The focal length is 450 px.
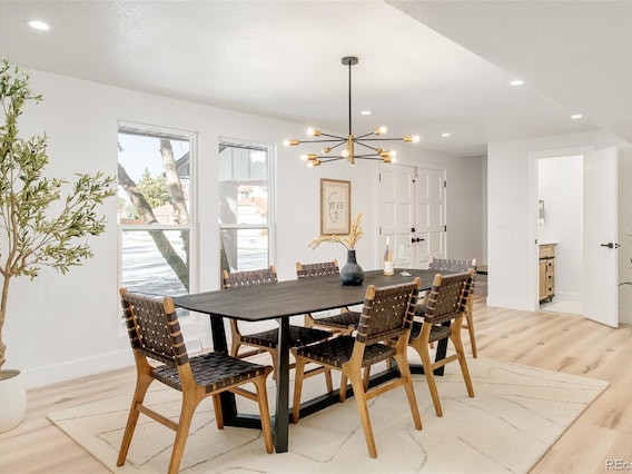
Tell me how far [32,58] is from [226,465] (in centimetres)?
301

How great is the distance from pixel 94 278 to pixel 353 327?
219cm

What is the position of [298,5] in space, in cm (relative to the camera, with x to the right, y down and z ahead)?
(-9, -122, 237)

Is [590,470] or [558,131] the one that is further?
[558,131]

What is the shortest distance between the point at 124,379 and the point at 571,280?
21.0ft

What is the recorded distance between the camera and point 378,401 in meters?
3.09

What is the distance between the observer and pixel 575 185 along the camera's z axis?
689 cm

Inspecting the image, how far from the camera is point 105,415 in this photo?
293 cm

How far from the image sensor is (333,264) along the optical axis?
4.09m

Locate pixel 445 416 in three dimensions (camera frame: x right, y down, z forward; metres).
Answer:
(0.81, 1.12, 2.81)

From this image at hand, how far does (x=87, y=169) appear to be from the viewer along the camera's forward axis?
3729mm

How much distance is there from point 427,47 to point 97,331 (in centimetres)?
338

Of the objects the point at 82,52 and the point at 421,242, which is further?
the point at 421,242

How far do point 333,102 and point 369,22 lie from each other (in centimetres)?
175

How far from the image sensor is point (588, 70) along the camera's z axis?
243 centimetres

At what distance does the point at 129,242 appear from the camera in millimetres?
4088

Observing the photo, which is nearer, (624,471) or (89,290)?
(624,471)

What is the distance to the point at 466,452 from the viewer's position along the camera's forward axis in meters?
2.38

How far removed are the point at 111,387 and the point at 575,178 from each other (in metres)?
6.86

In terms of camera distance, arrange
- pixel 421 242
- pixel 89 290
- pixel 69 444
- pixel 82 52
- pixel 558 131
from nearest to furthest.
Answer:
pixel 69 444 → pixel 82 52 → pixel 89 290 → pixel 558 131 → pixel 421 242

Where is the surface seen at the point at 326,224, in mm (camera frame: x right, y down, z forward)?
(134, -160, 5647)

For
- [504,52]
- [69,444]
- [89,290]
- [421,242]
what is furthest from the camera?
[421,242]

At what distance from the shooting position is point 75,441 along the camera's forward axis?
259 cm
